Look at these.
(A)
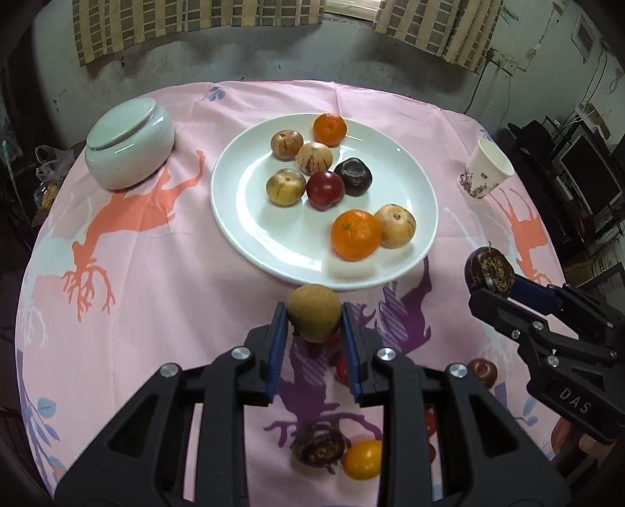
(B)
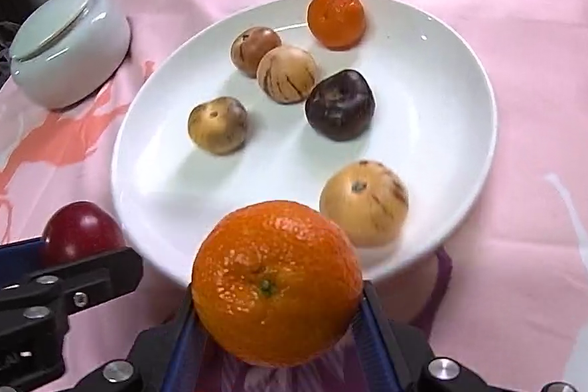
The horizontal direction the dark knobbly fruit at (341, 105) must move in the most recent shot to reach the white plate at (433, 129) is right.
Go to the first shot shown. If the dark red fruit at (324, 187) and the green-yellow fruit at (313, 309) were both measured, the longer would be the dark red fruit.
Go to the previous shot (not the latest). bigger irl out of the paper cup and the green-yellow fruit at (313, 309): the paper cup
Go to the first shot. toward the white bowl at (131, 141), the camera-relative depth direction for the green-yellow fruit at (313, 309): farther
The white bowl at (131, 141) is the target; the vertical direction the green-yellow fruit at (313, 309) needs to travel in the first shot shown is up.
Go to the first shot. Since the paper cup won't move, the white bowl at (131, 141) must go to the right in the image to meet it.
